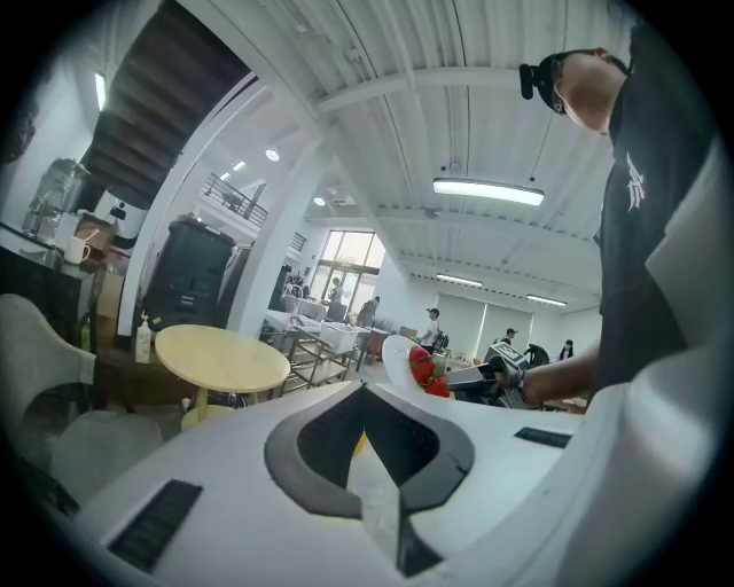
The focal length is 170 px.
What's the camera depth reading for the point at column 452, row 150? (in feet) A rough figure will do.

4

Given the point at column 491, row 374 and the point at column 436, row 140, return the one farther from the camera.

point at column 436, row 140

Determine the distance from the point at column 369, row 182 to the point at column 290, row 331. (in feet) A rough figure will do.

7

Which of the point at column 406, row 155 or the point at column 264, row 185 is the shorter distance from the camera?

point at column 406, row 155

